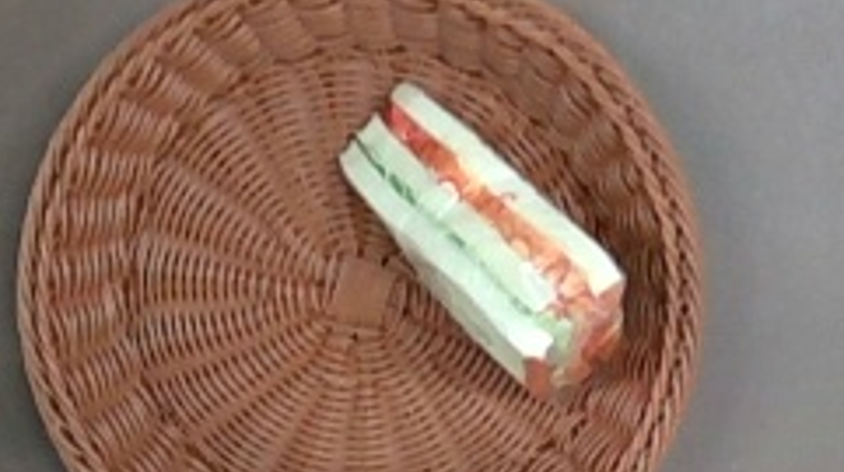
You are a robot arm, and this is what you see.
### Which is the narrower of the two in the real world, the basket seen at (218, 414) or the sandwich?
The sandwich

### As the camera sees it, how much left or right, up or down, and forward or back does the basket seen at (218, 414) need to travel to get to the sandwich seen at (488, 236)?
Right 5 inches, up 3 inches, back 4 inches

